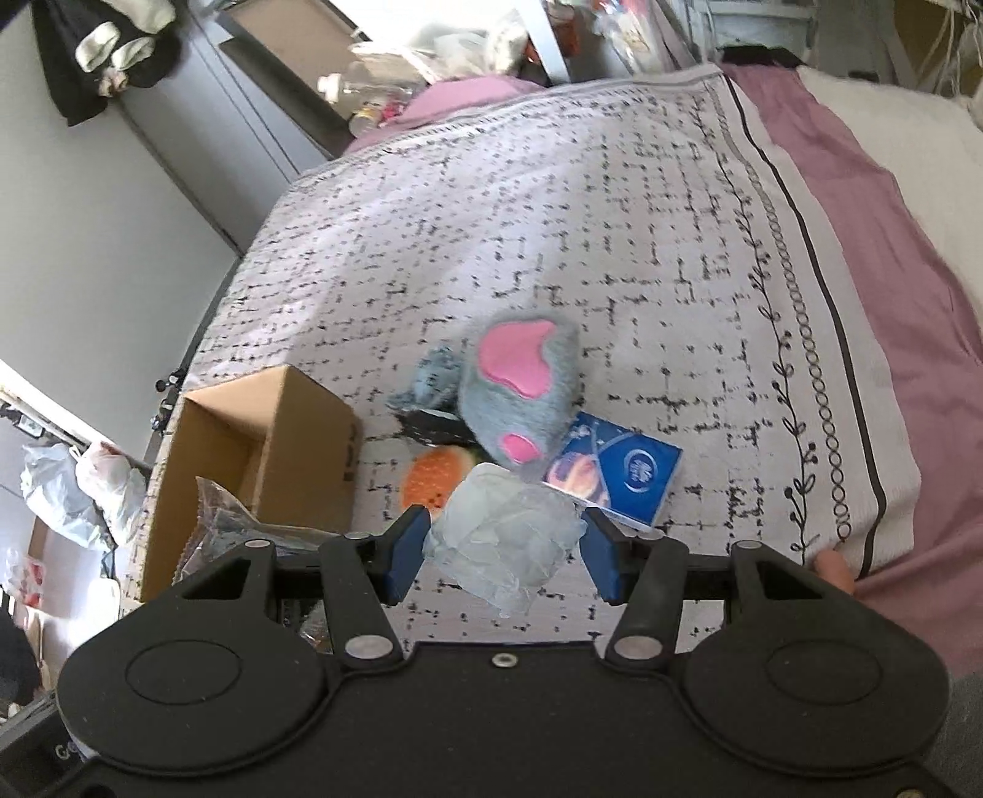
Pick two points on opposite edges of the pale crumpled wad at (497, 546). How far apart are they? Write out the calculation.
Real size ≈ 3.7 cm
Edges: (466, 592), (539, 484)
Size in pixels = √((539 − 466)² + (592 − 484)²) = 130 px
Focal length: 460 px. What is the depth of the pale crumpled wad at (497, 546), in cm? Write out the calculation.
Depth = focal length × real size / size in pixels = 460 × 3.7 / 130 = 13.1 cm
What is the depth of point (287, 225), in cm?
61.7
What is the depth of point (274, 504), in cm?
26.1
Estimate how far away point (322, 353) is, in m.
0.442
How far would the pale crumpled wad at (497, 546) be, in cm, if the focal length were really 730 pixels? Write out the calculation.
Depth = focal length × real size / size in pixels = 730 × 3.7 / 130 = 20.8 cm
